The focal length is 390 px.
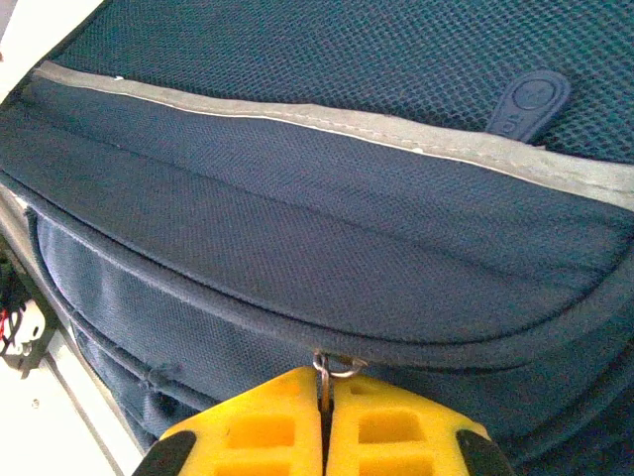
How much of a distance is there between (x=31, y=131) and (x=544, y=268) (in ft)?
0.620

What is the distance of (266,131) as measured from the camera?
119mm

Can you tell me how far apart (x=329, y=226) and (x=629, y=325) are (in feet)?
0.233

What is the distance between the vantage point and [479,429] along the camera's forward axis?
6.5cm

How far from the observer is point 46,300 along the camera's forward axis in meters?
0.357

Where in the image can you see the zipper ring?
(336, 368)

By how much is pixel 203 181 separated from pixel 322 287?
0.056 m

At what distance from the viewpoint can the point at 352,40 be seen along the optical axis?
0.399 feet

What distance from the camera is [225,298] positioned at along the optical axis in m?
0.099

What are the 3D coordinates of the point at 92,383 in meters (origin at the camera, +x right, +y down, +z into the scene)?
(-0.179, 0.112, 0.307)

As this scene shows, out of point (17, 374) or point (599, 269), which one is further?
point (17, 374)

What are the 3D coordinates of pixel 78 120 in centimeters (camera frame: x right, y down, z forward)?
(-9.6, -4.9, 15.5)

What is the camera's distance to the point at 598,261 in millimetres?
81

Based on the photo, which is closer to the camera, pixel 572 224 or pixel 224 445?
pixel 224 445

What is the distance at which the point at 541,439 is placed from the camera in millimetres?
90

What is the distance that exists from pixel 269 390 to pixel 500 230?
2.42 inches

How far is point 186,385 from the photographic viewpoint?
0.419 ft

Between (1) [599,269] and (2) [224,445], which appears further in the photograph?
(1) [599,269]
